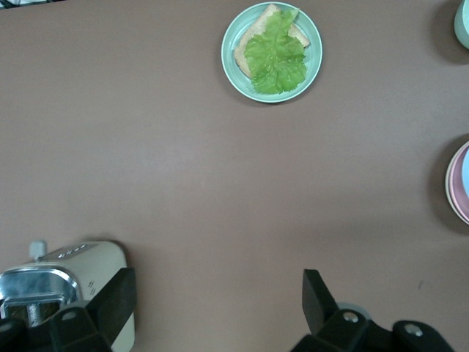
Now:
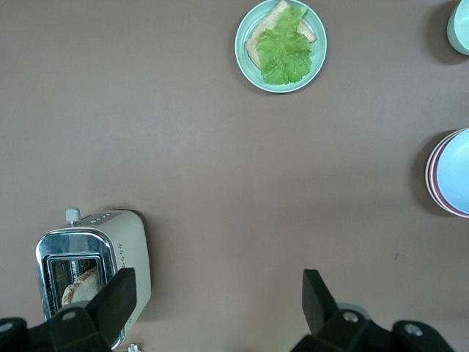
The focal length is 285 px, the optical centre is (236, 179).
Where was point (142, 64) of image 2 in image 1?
[122, 79]
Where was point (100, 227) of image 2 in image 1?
[67, 263]
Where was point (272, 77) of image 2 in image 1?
[264, 86]
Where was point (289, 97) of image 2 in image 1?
[284, 108]
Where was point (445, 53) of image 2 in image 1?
[454, 52]
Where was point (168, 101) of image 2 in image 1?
[151, 117]
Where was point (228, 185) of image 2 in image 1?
[220, 209]
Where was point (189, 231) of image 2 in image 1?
[177, 263]
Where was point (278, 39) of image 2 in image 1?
[268, 45]
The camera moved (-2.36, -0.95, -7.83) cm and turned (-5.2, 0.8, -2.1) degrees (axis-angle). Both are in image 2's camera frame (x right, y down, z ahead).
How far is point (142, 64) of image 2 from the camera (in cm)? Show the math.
In image 1: (122, 79)
Lens distortion: small
Corrected for the turn = (122, 79) rotated by (5.2, -0.8, 2.1) degrees = (117, 44)
Disparity in x = 117 - 142 = -25 px
Pixels from centre = 117 - 236 = -119 px
Depth = (focal length * move right - pixels from centre * move ahead) / disparity = (285 * (-2.36) - (-119) * (-7.83)) / (-25) = (-672.6 - 931.77) / (-25) = -1604.37 / (-25) = 64.2 cm
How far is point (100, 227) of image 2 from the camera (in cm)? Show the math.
In image 1: (67, 263)
Lens distortion: small
Corrected for the turn = (67, 263) rotated by (5.2, -0.8, 2.1) degrees = (63, 230)
Disparity in x = 63 - 100 = -37 px
Pixels from centre = 63 - 236 = -173 px
Depth = (focal length * move right - pixels from centre * move ahead) / disparity = (285 * (-2.36) - (-173) * (-7.83)) / (-37) = (-672.6 - 1354.59) / (-37) = -2027.19 / (-37) = 54.8 cm
